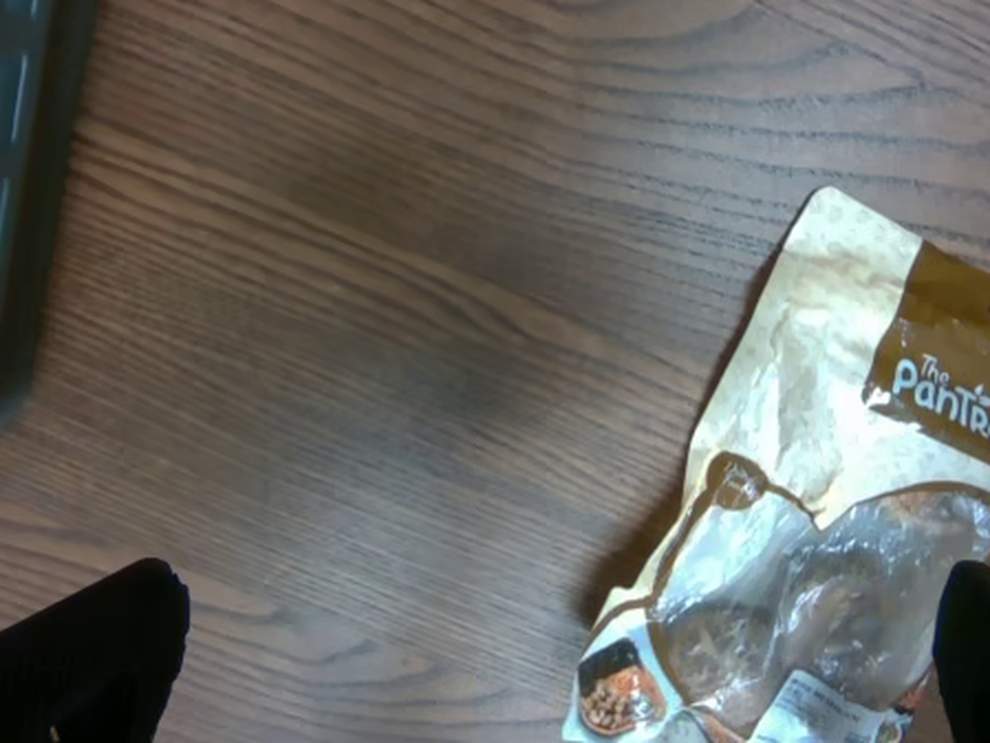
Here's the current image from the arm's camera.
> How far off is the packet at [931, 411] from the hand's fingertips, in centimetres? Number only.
20
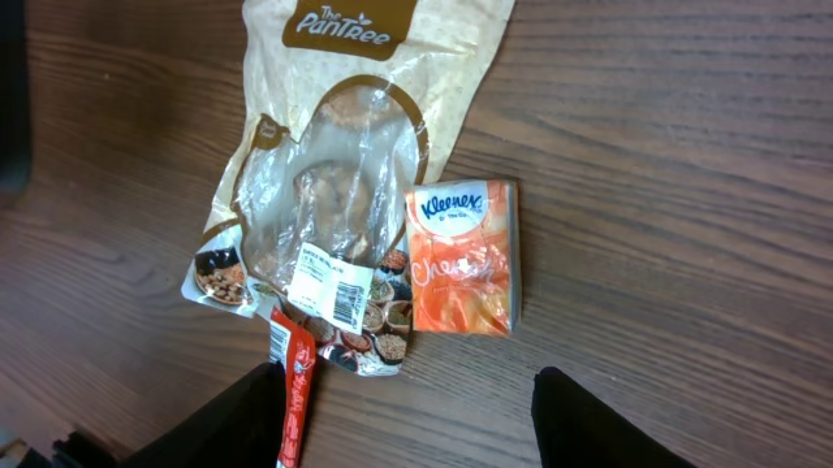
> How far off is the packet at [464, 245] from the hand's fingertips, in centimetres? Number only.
11
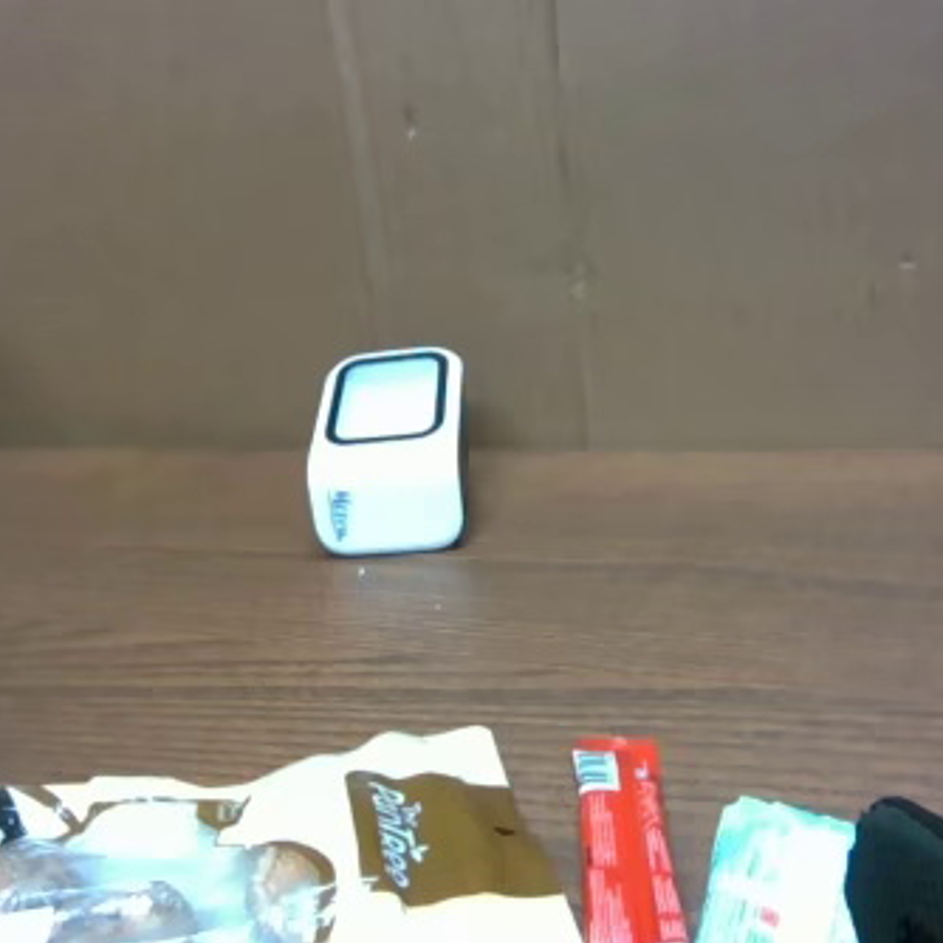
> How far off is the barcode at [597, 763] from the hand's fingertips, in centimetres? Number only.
27
